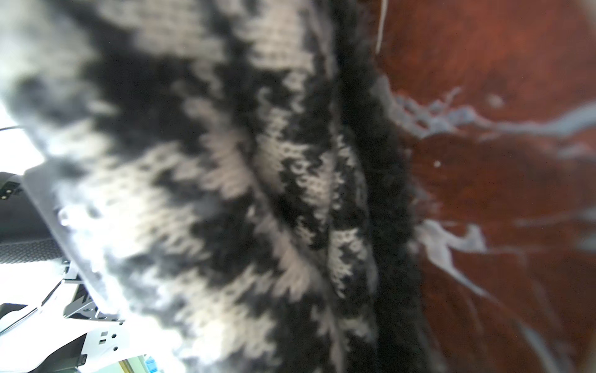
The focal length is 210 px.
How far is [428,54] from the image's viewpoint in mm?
44

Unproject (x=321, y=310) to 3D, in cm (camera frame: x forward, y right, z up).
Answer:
(5.6, 0.8, -3.1)

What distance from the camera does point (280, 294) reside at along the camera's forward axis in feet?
0.166

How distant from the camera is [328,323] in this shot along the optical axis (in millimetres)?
57

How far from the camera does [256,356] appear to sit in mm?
46

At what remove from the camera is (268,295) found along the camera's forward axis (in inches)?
1.94

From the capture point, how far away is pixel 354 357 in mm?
62

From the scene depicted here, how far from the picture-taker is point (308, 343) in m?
0.053

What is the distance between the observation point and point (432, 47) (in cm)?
4.3

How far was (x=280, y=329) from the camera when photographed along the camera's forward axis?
0.161 feet
